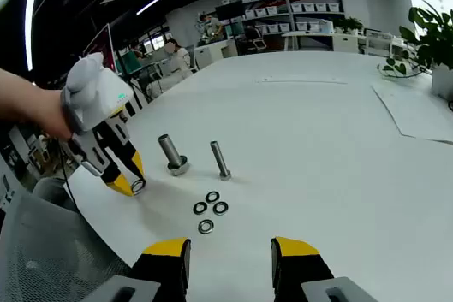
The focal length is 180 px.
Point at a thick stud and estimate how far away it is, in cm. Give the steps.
Pixel: (170, 153)
Edges: (163, 134), (182, 173)
Apparent size = sqrt((182 - 163)**2 + (173 - 134)**2) = 43 px
True size ~ 6.8 cm
Distance = focal length * true size / apparent size = 180 * 6.8 / 43 = 28.5 cm
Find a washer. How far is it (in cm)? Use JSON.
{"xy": [136, 185], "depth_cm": 30.2}
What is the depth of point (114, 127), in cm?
22.9
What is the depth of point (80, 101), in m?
0.13
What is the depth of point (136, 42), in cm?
423.5
